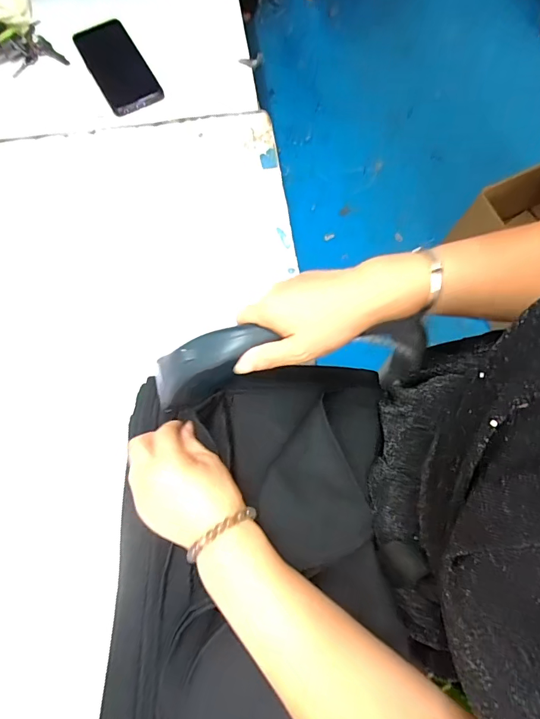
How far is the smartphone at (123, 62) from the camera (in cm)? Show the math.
Opposite edges: (94, 26), (142, 108)
Physical size across the view ≈ 13.6 cm
Size in pixels = √((142 - 94)² + (108 - 26)²) = 95 px
Focal length ≈ 400 px
Depth = focal length × physical size / size in pixels = 400 × 13.6 / 95 = 57.3 cm
